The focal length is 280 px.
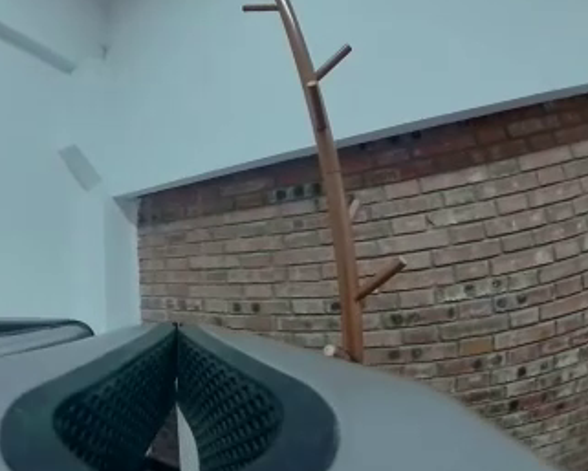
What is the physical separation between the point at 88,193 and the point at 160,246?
43.2 cm

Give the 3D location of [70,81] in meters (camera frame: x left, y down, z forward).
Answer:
(1.065, -0.781, 0.941)

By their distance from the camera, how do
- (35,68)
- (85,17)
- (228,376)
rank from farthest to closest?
1. (85,17)
2. (35,68)
3. (228,376)

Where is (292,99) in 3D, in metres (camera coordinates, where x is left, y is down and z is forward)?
(-0.017, -0.460, 0.918)

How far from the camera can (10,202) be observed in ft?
2.223

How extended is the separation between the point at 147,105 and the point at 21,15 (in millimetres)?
799

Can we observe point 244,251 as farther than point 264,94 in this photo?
Yes

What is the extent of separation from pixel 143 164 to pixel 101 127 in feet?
1.238

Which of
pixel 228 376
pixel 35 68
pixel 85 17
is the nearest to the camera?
pixel 228 376

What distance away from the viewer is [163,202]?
1.174m

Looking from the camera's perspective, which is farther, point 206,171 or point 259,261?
point 259,261

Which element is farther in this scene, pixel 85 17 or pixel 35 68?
pixel 85 17

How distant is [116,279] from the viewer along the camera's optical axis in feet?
3.473

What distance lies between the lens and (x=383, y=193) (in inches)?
38.87

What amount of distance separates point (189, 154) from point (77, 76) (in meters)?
0.825

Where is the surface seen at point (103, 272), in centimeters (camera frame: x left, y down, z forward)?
(78.2, 18.4, 99.0)

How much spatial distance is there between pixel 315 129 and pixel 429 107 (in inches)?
21.53

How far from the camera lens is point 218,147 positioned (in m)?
0.968

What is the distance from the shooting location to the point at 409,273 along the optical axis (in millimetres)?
962

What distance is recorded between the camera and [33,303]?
771 mm

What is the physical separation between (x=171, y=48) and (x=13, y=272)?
4.019ft

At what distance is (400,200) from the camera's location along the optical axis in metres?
0.975

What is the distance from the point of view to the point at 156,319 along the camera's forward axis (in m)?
1.155
